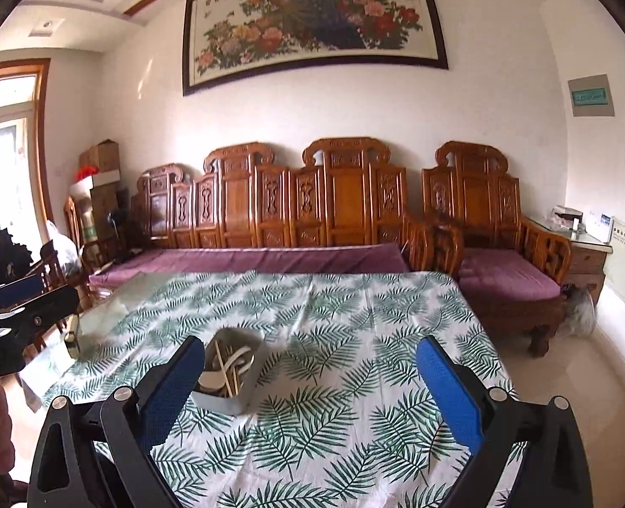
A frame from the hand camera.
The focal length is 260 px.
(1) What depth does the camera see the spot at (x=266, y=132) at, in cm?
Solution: The depth is 155.5 cm.
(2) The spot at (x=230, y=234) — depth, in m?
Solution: 1.694 m or so.
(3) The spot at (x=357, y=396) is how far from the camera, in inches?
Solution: Maybe 17.4 in.
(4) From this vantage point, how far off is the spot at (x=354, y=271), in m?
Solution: Roughly 1.213 m from the viewpoint.
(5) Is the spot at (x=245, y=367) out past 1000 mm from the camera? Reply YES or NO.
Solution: NO
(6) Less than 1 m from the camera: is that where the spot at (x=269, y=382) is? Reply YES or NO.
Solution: YES
